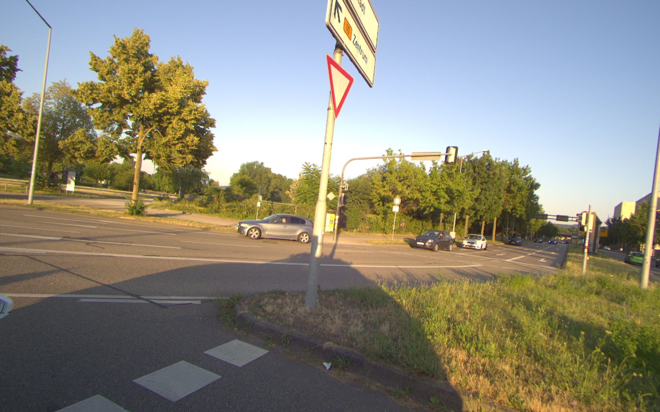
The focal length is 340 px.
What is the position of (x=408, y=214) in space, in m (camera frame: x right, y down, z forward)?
(9.42, -0.12, 41.35)

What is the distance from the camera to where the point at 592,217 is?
16974 mm

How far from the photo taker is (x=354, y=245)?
71.1 feet

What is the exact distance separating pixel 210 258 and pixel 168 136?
11.6 metres

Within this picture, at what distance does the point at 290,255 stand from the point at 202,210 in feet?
73.3

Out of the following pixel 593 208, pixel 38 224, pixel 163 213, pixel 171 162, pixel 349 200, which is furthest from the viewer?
pixel 349 200

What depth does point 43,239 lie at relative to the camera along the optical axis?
352 inches

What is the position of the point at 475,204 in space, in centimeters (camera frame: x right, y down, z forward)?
(1734, -130, 4091)

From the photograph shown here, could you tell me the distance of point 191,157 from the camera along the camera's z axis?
1990 cm

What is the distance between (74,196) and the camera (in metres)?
29.2

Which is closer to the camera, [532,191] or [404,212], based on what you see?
[404,212]

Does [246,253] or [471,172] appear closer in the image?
[246,253]

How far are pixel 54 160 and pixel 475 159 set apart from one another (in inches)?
1674

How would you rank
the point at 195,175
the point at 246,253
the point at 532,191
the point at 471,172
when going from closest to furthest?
the point at 246,253 → the point at 471,172 → the point at 195,175 → the point at 532,191

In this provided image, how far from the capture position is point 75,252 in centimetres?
776

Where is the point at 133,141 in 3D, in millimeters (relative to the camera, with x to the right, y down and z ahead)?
(-12167, -4387, 20892)

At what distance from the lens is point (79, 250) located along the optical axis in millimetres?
8045

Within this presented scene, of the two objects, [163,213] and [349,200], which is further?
[349,200]

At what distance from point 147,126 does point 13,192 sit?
1292 cm

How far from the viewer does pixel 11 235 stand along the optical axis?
8.89 metres

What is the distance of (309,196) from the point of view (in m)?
31.6

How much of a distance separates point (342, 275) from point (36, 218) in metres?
13.4

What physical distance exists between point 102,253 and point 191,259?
1.95m
